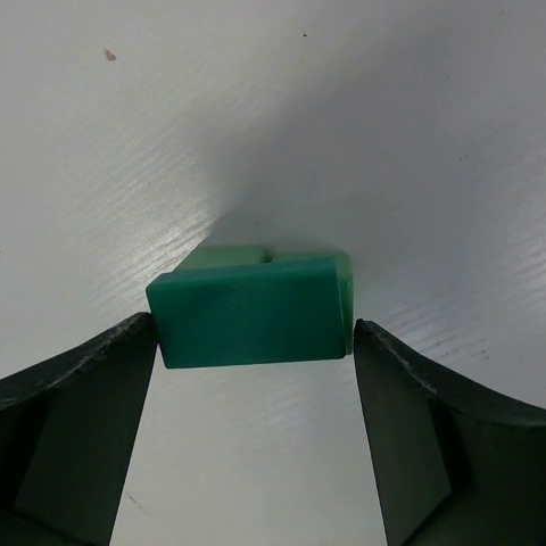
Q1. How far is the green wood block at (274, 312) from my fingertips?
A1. Roughly 1.6 centimetres

